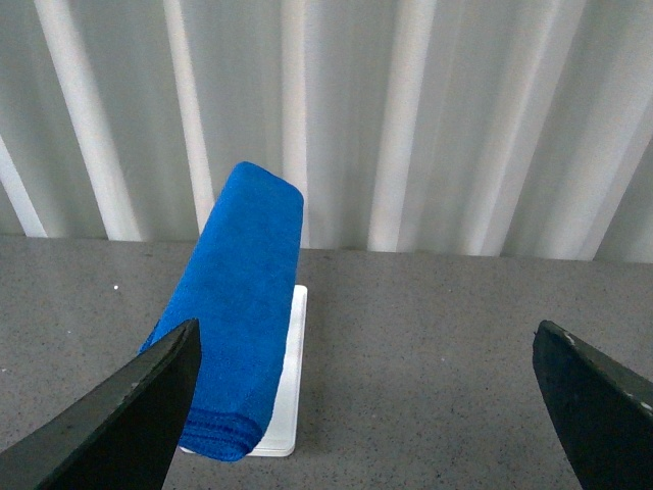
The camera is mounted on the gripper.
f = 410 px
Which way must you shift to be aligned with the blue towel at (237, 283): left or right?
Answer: For the blue towel, it's left.
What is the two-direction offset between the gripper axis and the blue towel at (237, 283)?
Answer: Move the gripper 79mm to the left and 114mm down.
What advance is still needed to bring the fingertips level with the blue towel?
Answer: Roughly 189mm.
